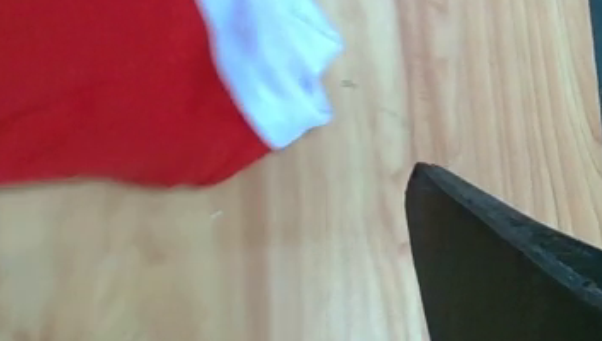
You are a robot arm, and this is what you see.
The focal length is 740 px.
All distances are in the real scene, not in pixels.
Now find how far point x=234, y=96 is from point x=570, y=17. Tell me briefly.
Roughly 12.4 cm.
Can you tell how far point x=147, y=207 is from the camera? Tell me briefly.
Looks like 25.2 cm.
Is point x=234, y=96 more distant from the camera than 43 cm? (Y/N)
N
Tell me the distance between the camera and point x=480, y=156. Tell me briefly.
That's 26.8 cm.
I want to know how far point x=420, y=52 is from the camera. Tell me briefly.
Its depth is about 26.3 cm.
Let me know the depth of point x=570, y=17. Tell me briefly.
I'd say 27.1 cm.
